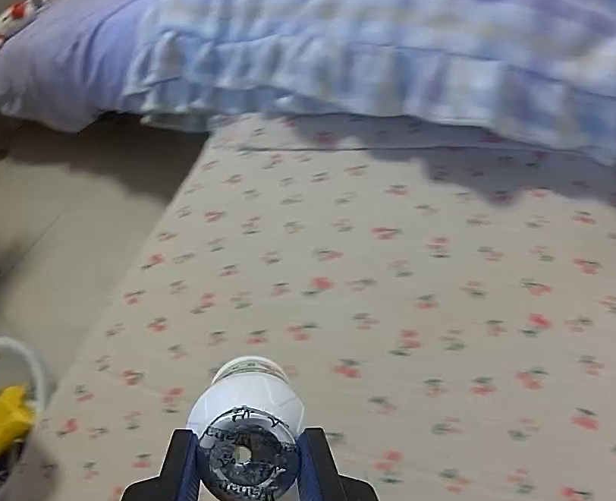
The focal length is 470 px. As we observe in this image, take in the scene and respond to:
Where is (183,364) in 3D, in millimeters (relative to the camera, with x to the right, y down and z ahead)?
(-86, 79, 312)

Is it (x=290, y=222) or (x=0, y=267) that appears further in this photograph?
(x=0, y=267)

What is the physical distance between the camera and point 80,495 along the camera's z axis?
25.9 cm

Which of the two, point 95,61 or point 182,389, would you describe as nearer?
point 182,389

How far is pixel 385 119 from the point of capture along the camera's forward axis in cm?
41.3

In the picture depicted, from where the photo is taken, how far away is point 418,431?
24.7cm

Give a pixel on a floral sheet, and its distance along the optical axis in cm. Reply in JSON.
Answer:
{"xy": [513, 360], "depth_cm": 26.0}

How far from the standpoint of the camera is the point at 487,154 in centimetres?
37.4

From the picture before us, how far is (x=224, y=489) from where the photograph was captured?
0.341 feet

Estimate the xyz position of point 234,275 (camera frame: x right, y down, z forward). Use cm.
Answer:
(-5.6, 1.9, 35.4)

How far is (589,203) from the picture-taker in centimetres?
32.0

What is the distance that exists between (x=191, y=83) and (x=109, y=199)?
2.023ft

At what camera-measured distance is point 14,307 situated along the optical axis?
0.89m

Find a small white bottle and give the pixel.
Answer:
(247,406)

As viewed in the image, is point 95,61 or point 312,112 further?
point 95,61

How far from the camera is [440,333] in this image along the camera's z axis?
0.933 feet

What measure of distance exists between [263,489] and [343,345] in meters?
0.19

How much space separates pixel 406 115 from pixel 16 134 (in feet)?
5.87

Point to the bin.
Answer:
(26, 379)

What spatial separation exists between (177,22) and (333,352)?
16.09 inches
